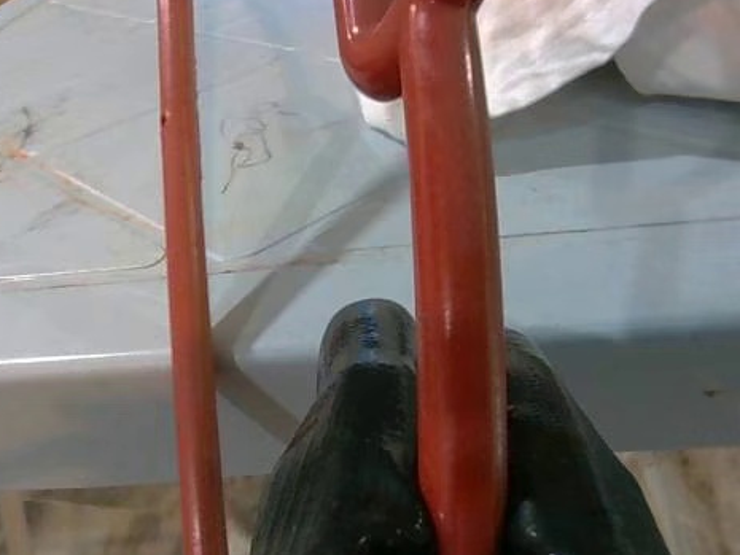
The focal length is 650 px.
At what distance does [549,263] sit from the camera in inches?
4.96

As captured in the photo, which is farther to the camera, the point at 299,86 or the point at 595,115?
the point at 299,86

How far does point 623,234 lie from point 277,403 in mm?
77

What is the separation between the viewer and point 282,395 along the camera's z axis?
122 mm

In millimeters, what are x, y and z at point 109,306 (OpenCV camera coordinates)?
(-52, 6, 129)

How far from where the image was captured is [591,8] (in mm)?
134

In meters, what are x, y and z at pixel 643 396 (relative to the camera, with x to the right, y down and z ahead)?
(0.051, 0.022, 0.118)

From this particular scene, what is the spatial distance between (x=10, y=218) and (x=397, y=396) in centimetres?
13.9

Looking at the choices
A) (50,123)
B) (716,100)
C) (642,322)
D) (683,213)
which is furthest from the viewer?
(50,123)

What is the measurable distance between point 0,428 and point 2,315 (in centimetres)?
2.3

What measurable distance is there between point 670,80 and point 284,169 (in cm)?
10.1

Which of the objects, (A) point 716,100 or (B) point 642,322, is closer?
(B) point 642,322

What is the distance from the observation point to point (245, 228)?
15.2cm

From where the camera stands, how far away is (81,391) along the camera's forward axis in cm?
12.3

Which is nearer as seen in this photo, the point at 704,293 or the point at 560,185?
the point at 704,293

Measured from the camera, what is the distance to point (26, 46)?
29.6cm

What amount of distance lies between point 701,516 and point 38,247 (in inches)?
37.25

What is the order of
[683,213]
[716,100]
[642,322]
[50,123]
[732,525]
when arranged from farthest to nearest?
[732,525]
[50,123]
[716,100]
[683,213]
[642,322]

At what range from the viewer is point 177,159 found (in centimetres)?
15.5

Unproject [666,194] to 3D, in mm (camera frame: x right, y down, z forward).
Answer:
(65, -18, 139)

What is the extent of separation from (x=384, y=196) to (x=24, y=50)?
0.221 m

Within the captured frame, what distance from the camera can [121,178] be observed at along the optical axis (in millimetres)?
176

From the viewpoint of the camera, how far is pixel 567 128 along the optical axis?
0.168 meters
